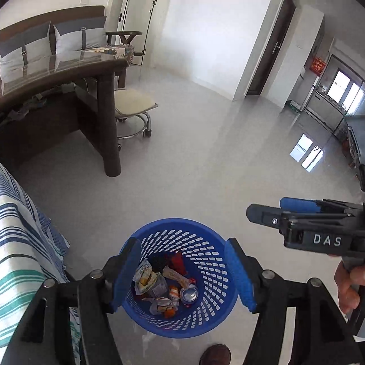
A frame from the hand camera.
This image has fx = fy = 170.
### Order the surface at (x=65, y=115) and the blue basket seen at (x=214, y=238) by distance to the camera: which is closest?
blue basket seen at (x=214, y=238)

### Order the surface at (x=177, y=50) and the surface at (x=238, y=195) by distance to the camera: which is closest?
surface at (x=238, y=195)

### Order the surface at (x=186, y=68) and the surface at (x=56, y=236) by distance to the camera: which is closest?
surface at (x=56, y=236)

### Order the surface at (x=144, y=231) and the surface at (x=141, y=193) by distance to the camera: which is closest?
surface at (x=144, y=231)

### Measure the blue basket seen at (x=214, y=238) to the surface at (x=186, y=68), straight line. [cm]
228.6

